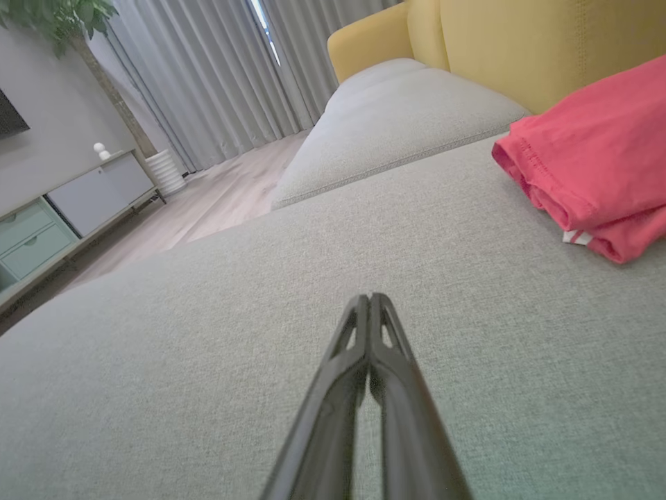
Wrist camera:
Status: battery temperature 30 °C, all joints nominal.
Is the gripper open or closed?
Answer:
Closed
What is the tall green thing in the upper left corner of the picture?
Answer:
A potted plant
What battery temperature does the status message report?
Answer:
30 °C
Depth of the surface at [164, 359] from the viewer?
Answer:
Around 10.9 inches
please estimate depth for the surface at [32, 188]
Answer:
Around 96.3 inches
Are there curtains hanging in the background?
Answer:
Yes, grey curtains hang in the background.
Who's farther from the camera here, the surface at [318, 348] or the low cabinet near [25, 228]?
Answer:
The low cabinet near [25, 228]
